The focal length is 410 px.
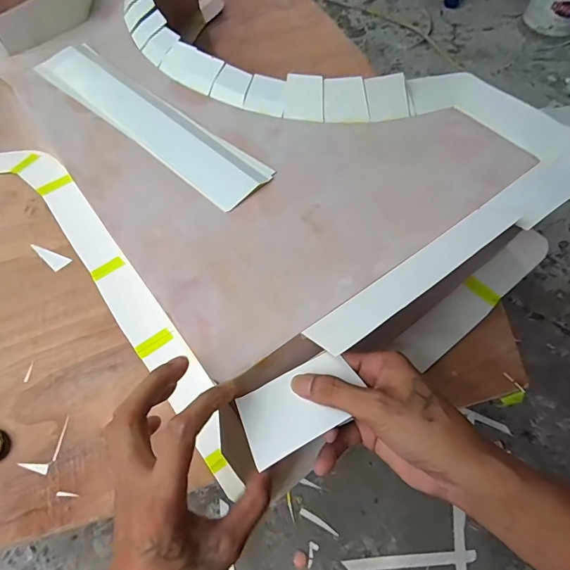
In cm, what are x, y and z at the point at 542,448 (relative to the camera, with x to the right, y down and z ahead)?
(40.2, 25.5, 63.4)

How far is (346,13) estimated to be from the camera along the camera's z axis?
1.299m

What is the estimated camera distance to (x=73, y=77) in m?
0.499

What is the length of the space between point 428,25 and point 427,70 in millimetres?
228

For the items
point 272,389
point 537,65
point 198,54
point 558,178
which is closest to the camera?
point 272,389

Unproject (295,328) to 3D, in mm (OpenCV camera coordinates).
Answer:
(8, 36, 332)

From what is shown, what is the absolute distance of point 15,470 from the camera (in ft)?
1.334

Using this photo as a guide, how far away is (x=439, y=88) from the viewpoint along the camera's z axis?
46.9 cm

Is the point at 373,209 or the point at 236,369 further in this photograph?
the point at 373,209

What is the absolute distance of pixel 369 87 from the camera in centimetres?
45.4

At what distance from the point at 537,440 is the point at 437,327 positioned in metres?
0.337

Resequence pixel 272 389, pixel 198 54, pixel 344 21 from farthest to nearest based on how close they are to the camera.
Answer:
pixel 344 21
pixel 198 54
pixel 272 389

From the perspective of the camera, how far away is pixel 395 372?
0.290 m

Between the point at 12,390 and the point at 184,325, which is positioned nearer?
the point at 184,325

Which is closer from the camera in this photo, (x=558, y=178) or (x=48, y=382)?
(x=558, y=178)

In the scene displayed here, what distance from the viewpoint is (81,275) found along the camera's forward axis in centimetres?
52.3

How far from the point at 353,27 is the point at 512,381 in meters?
1.222

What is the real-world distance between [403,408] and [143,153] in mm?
358

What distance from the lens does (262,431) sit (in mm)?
287

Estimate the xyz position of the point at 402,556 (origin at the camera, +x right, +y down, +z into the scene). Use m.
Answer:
(0.165, 0.379, 0.568)

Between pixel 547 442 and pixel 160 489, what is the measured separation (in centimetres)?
64.6

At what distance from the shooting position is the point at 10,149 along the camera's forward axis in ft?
2.018

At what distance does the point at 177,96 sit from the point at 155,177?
13.8 centimetres
